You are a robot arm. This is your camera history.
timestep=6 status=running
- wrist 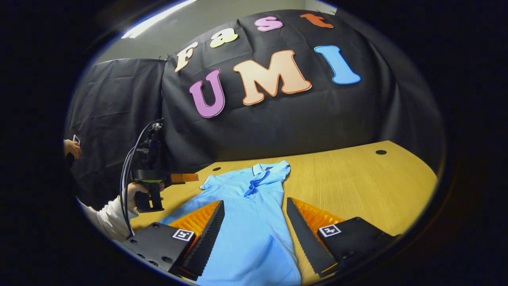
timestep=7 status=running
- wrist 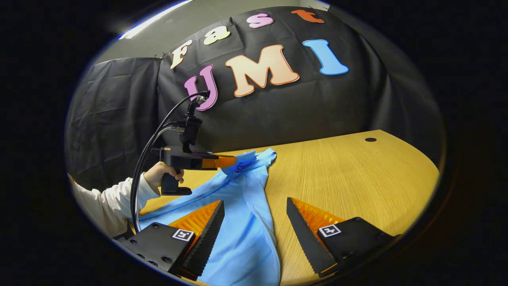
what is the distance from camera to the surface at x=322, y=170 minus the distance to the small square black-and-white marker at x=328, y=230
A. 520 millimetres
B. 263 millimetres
B
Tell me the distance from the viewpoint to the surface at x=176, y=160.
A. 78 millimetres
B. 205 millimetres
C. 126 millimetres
B
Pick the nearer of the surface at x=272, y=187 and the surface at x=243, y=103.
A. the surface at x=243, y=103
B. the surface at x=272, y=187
B
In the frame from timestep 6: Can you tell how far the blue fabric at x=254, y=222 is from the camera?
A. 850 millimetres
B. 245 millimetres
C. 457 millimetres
B
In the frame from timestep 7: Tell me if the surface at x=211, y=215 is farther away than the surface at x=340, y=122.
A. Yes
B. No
B
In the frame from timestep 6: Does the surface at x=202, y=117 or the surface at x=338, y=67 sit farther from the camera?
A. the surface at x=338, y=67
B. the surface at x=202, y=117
B
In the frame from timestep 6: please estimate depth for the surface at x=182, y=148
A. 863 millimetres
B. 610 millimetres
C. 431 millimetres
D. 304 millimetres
A
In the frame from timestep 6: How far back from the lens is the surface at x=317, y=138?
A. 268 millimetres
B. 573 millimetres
B
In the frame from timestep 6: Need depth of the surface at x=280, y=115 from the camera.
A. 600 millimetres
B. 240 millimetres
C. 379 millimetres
A
